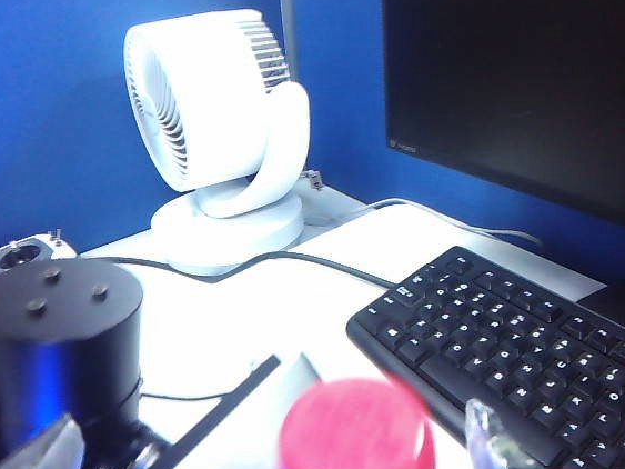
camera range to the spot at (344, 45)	701 mm
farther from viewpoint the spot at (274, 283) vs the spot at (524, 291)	the spot at (274, 283)
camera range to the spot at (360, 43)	673 mm
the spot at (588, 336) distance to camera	378 mm
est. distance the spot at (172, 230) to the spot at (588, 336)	483 mm
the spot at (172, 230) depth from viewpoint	656 mm
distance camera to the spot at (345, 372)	414 mm
